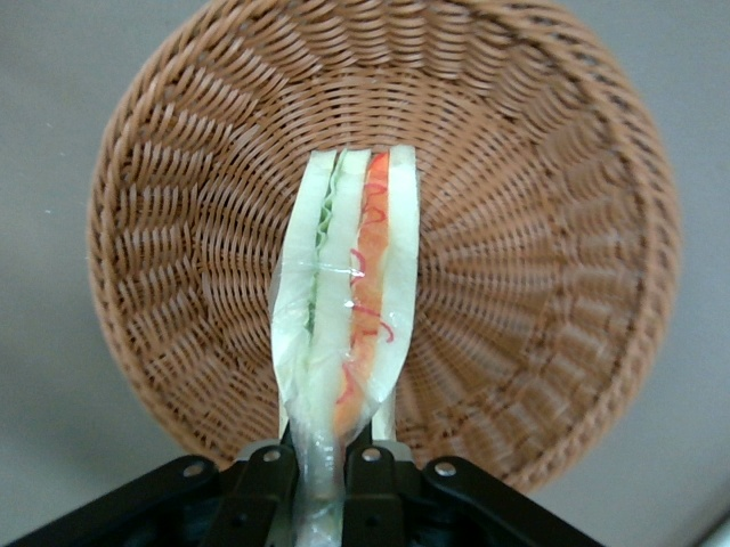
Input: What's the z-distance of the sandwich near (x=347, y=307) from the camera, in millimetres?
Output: 151 millimetres
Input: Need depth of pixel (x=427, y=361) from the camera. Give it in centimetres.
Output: 27 centimetres
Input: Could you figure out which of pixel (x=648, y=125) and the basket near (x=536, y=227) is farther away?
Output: the basket near (x=536, y=227)
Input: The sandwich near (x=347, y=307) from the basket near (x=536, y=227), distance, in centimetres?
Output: 14 centimetres
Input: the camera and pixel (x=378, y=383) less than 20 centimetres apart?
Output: yes
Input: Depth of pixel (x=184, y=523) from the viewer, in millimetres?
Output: 104 millimetres
